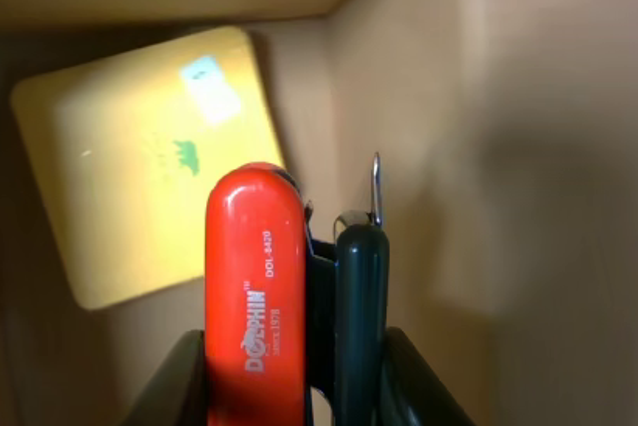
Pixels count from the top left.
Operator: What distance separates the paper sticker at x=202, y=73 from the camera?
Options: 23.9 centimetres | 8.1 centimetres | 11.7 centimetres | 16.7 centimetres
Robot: 16.7 centimetres
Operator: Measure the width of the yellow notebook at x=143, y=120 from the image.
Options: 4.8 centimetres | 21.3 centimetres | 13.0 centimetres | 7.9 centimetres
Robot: 7.9 centimetres
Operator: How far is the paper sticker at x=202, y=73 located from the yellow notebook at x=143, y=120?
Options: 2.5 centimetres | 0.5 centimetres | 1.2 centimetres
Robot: 2.5 centimetres
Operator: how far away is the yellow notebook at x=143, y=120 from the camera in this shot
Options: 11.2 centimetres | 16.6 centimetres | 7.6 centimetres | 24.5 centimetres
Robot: 16.6 centimetres
